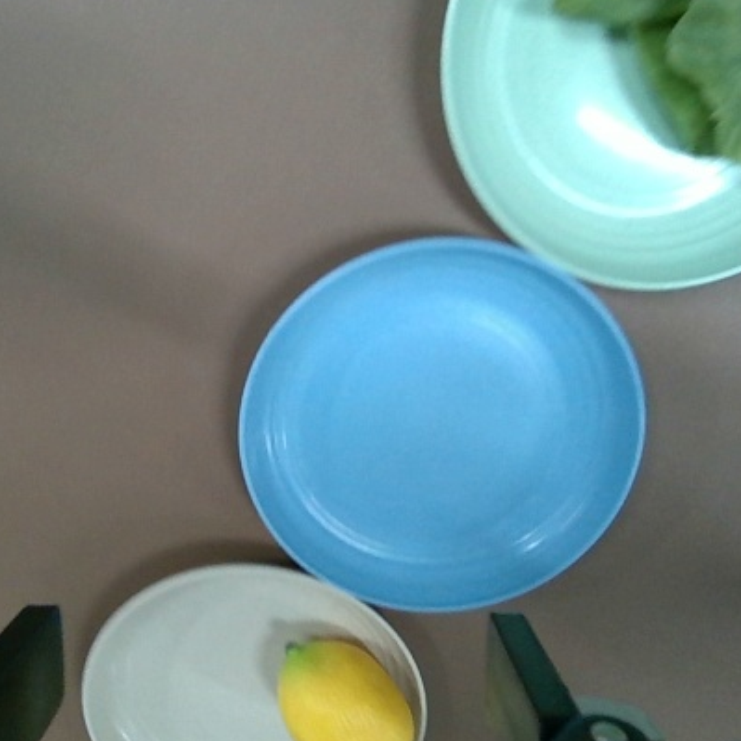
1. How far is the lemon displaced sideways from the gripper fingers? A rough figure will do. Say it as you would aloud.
two centimetres right
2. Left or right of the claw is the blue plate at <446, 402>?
right
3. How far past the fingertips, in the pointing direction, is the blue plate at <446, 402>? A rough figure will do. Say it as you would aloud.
twenty-one centimetres
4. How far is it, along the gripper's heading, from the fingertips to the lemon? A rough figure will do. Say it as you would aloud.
twenty centimetres
